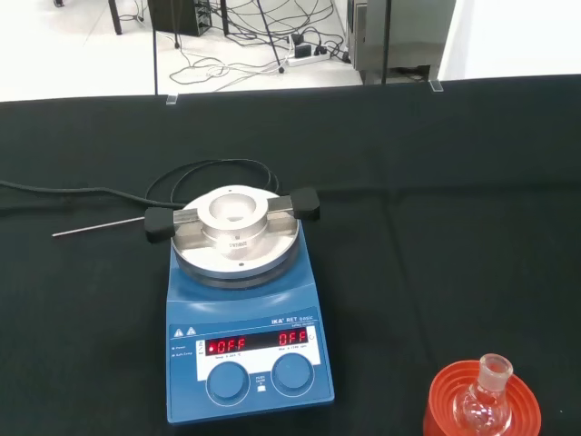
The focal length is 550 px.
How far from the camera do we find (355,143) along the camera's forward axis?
0.909 m

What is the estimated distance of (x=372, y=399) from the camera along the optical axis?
552 millimetres

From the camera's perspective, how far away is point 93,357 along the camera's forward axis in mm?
596

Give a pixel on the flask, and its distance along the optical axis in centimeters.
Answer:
[483,405], 48.0 centimeters

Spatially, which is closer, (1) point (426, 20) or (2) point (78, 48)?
(1) point (426, 20)

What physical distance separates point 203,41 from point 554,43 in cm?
192.7

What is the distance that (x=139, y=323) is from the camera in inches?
24.79

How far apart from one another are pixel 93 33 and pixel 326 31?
1285 millimetres

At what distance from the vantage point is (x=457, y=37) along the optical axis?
2.062 metres

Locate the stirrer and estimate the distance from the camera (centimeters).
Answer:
[243,314], 56.9 centimeters

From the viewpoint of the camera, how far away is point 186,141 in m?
0.925

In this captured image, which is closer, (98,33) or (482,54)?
(482,54)

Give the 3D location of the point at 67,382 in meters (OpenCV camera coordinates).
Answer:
(-0.231, 0.168, 0.573)

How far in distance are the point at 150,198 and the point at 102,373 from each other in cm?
29.4

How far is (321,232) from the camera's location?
0.743m

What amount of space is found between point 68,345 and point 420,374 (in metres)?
0.378

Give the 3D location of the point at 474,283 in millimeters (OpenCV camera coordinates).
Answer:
(216, 78, 665)

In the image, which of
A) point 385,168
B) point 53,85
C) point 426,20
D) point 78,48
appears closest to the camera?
point 385,168

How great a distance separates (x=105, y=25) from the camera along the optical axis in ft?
10.383
